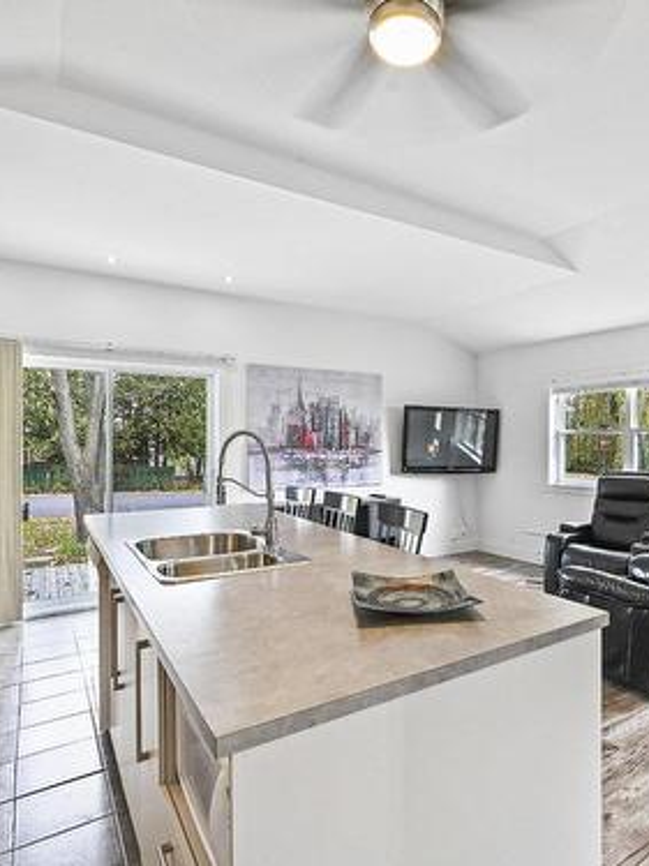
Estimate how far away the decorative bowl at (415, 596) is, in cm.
140.5
